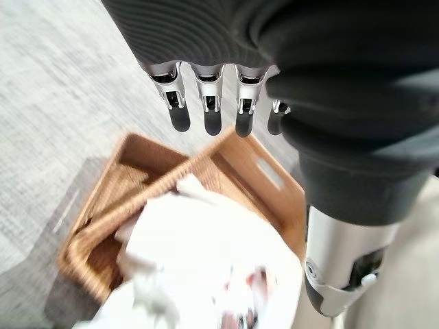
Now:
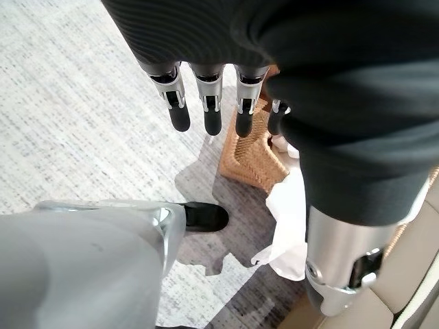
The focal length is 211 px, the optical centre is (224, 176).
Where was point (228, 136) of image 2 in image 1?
[82, 220]
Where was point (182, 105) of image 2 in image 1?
on the gripper
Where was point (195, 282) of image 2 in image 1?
out of view
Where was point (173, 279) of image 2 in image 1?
out of view
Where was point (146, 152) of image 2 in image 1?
out of view
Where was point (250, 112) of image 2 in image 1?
on the gripper
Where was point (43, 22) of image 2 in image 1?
out of view
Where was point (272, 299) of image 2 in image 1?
out of view
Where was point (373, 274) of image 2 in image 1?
on the gripper
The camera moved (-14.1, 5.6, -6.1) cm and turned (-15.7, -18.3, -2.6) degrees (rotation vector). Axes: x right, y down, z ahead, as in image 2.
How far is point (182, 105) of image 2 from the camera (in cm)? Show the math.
Same point in image 1: it moves with the camera, so can't triangulate
Depth ≈ 15.3 cm
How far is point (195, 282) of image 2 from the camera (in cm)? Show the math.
Same point in image 1: out of view, so can't triangulate
Depth ≈ 48.8 cm
